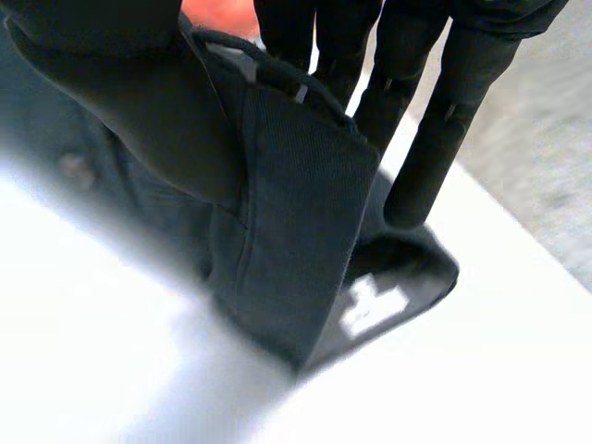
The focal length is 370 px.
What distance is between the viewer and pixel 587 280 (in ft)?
1.828

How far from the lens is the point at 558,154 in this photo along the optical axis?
56.2cm

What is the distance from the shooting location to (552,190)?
57.3 cm

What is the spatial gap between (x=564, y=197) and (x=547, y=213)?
0.034 meters

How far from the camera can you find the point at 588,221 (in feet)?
1.792

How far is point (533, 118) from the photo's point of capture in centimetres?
57.8

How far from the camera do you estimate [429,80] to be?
0.689m

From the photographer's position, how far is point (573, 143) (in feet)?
1.790

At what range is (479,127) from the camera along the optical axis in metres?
0.638

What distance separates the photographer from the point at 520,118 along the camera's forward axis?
0.591 metres

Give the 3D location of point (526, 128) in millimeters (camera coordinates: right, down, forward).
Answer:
(380, -148, 586)

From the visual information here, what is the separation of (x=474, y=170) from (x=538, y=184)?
0.339 ft

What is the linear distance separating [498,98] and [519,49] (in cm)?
7.7

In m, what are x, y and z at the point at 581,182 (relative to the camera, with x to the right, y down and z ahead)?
(0.437, -0.055, 0.546)

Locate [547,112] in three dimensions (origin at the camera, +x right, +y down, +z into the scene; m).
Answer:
(0.398, -0.167, 0.564)

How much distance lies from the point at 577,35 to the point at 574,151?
0.165 m
